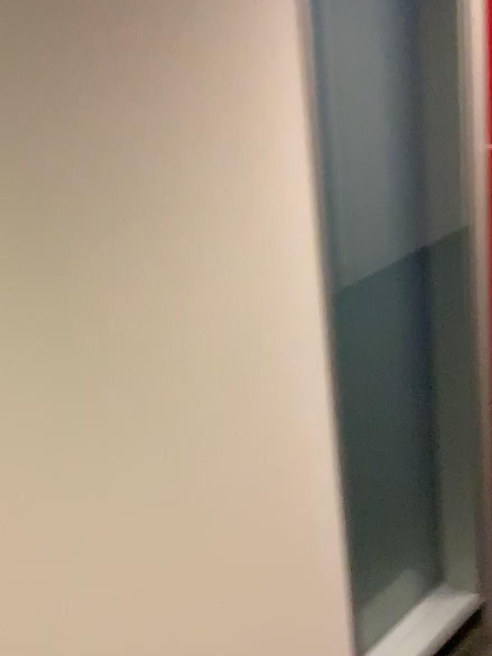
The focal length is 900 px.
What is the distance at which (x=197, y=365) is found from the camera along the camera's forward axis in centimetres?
125

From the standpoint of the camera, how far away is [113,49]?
105 cm

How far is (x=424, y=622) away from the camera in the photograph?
6.54 feet

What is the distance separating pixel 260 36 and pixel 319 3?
26cm

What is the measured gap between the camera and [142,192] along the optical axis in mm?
1126

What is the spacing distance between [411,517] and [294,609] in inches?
21.2

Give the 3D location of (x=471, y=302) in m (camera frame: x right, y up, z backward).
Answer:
(0.45, 0.05, -1.84)

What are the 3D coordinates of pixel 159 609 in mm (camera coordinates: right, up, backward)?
(-122, -396, -1284)

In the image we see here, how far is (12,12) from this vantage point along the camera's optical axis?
3.09 feet

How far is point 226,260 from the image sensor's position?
1264 millimetres

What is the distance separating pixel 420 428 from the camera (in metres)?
1.94

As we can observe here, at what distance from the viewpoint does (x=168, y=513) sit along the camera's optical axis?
126 centimetres

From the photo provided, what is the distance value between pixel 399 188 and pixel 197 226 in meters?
0.69

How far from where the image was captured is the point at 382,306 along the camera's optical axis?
1.81m

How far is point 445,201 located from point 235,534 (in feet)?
2.56

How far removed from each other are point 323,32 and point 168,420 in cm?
70

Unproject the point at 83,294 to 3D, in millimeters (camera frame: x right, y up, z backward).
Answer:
(-197, 41, -1087)
